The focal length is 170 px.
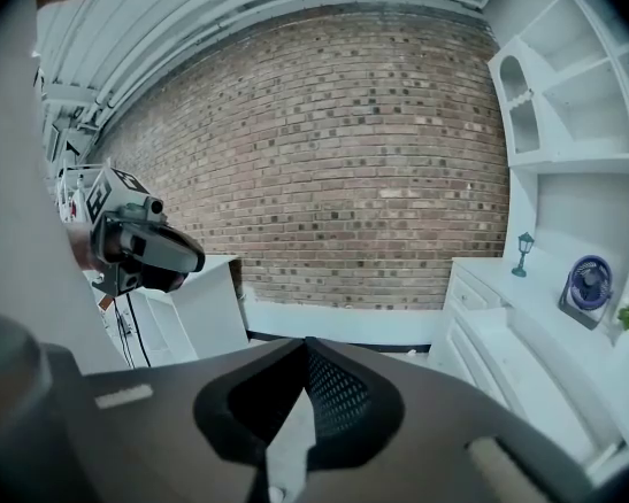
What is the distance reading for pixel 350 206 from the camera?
3.155ft

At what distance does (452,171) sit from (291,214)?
38.32 inches

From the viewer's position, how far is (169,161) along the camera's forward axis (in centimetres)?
110.3

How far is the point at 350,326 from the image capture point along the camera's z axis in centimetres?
114.4

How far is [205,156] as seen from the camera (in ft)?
3.401

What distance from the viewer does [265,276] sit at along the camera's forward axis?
47.46 inches

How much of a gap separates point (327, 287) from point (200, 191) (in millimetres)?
1159

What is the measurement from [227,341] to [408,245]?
1333 mm

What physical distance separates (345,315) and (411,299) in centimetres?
44.9

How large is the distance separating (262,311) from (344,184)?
1.079 metres

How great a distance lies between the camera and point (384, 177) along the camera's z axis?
880mm

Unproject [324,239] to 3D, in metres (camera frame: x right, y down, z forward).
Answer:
(0.063, -0.073, 1.045)

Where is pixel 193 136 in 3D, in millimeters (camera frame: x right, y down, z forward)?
(-894, -876, 1005)

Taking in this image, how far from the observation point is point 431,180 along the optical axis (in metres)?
0.830

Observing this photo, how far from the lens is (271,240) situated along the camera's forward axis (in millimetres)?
1117

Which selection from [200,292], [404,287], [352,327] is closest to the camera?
[200,292]

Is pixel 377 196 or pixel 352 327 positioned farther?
pixel 352 327

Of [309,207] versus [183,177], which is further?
[183,177]

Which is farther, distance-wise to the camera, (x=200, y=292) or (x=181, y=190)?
(x=181, y=190)

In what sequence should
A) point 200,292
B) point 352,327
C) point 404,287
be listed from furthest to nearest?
point 352,327 > point 404,287 > point 200,292

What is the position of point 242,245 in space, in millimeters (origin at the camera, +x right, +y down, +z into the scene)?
(-513, -47, 1174)

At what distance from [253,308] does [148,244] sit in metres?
1.283

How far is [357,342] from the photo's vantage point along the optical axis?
114.8 centimetres
